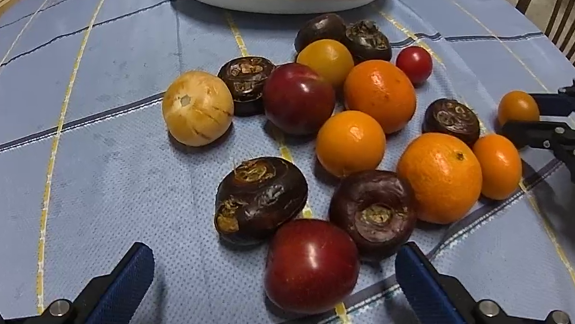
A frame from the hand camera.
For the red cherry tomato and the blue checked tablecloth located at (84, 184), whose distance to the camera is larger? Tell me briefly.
The red cherry tomato is the more distant one.

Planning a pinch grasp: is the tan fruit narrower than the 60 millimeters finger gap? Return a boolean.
true

